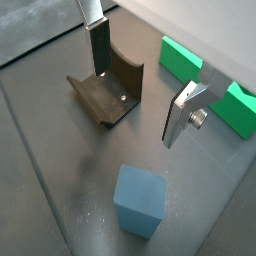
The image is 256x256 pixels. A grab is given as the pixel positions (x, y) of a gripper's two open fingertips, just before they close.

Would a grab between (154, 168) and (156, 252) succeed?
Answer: Yes

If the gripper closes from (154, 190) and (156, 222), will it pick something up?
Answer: No

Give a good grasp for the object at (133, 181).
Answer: [[118, 161], [162, 253]]

